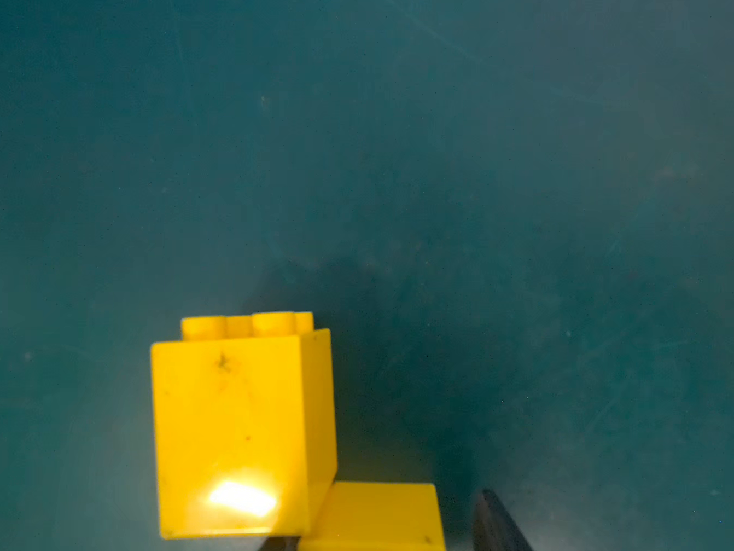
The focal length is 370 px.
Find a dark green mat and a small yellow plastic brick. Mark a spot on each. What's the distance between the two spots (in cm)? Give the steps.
Dark green mat: at (549, 169), depth ≈ 10.2 cm
Small yellow plastic brick: at (371, 516), depth ≈ 8.5 cm
Offset across the image ≈ 9.4 cm
Depth offset = 10.2 - 8.5 = 1.7 cm
Distance = √(offset across the image² + depth offset²) = √(9.4² + 1.7²) = 9.6 cm
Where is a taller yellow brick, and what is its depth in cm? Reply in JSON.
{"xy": [236, 430], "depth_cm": 7.7}
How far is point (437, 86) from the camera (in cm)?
10.4
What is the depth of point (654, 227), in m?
0.100
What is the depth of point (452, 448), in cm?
10.3
